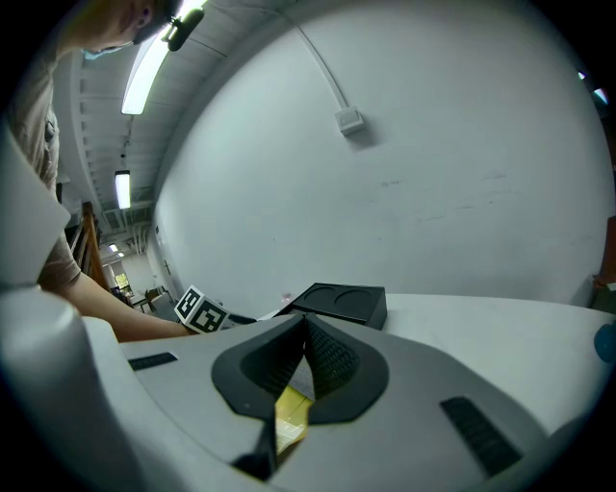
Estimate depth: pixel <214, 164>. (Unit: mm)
Pixel <214, 164> sits about 847 mm away.

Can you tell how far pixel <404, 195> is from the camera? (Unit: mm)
That's 441 mm.

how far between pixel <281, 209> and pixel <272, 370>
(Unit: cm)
They're about 67 cm apart.

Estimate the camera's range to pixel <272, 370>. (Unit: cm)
Estimated at 7 cm.

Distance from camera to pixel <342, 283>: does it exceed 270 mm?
yes

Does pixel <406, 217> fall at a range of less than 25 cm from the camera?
no

